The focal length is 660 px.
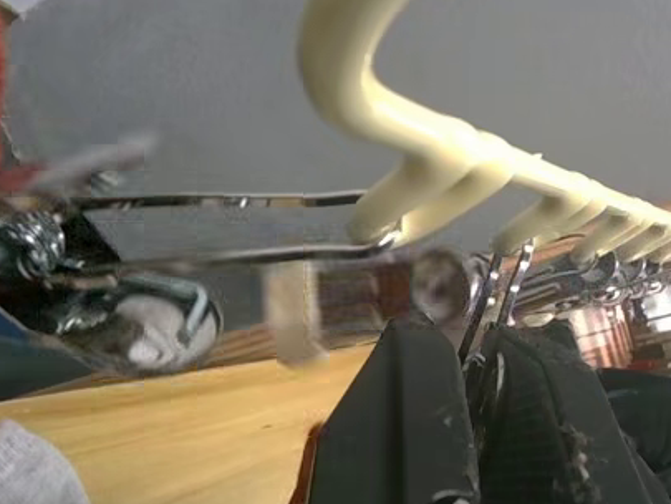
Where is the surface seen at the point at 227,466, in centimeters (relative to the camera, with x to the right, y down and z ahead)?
(-6.1, 12.2, 37.3)

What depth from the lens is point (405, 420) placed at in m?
0.065

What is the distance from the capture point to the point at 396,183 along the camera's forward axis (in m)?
0.089

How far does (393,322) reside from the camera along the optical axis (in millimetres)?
84

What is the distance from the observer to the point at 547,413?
2.69 inches

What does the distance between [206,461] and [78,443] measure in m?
0.075

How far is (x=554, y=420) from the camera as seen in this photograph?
6.7 centimetres

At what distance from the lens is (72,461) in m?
0.303

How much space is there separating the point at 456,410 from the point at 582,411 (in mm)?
14

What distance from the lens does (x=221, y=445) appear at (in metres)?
0.376

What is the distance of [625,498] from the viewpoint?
59 mm

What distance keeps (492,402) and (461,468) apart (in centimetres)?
2.1

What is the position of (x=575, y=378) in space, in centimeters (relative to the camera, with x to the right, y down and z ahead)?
(2.9, 1.5, 7.5)

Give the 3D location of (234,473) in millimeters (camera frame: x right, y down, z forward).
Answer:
(-58, 126, 374)

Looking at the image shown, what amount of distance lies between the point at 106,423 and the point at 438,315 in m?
0.279

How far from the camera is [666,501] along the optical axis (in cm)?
6.3
